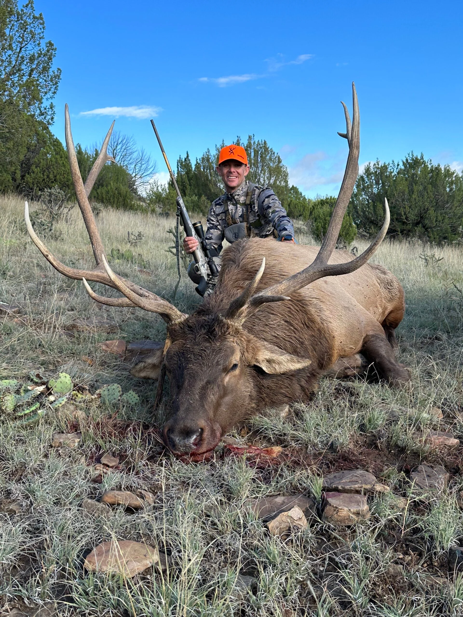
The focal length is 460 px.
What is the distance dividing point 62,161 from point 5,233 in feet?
28.3

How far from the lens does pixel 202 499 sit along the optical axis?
2.19 metres

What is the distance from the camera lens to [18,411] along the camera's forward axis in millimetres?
2854

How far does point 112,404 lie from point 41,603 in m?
1.60

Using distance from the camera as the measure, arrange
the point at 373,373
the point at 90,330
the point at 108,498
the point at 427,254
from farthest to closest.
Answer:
the point at 427,254
the point at 90,330
the point at 373,373
the point at 108,498

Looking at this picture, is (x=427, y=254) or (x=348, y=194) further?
(x=427, y=254)

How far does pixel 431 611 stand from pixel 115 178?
19614mm

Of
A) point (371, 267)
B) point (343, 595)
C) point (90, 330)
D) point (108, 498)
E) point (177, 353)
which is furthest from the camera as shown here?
point (371, 267)

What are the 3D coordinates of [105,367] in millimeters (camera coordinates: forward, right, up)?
(3848, -1047, -491)

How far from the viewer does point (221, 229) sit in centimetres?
570

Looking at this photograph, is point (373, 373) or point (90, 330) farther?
point (90, 330)

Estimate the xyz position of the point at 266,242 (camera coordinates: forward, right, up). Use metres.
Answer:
(4.19, 0.32, 0.60)

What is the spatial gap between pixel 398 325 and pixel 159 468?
363cm

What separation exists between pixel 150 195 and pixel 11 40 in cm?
1074

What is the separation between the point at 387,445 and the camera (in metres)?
2.67

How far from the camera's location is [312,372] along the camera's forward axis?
331cm

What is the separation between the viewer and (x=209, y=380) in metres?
2.67

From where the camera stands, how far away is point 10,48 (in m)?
11.5

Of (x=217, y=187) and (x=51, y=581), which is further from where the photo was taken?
(x=217, y=187)

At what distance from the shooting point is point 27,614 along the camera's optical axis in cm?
159

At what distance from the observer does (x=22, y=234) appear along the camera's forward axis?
7988 mm

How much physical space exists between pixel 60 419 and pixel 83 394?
33 cm

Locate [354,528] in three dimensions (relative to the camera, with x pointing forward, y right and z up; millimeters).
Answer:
(1954, 521, -932)
